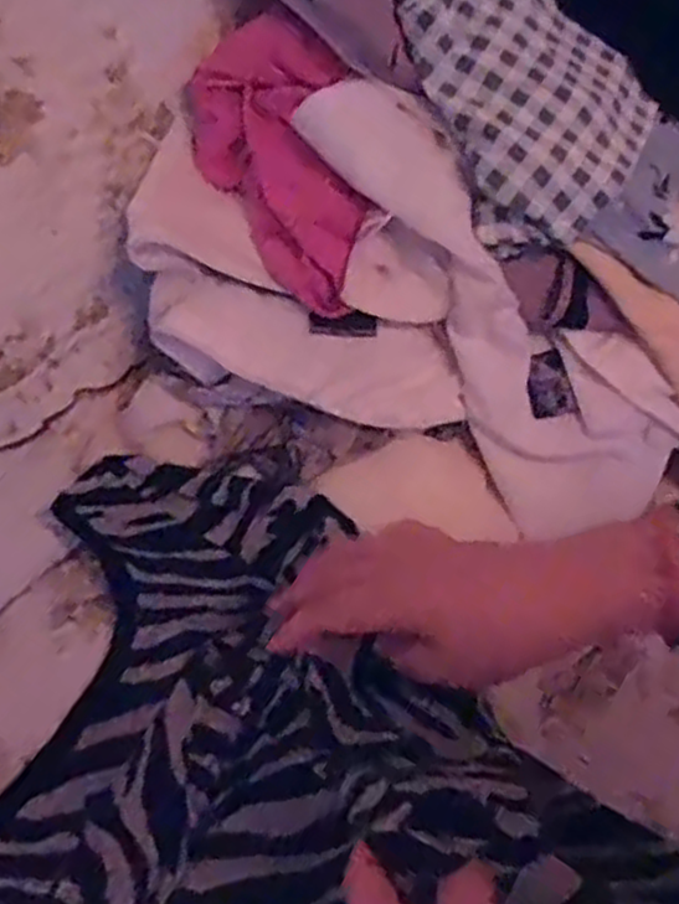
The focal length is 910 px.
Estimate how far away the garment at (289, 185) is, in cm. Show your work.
Edges: (266, 13), (319, 317)
Real size ≈ 18.6 cm
Size in pixels = √((319 - 266)² + (317 - 13)²) = 309 px
Depth = focal length × real size / size in pixels = 910 × 18.6 / 309 = 54.8 cm
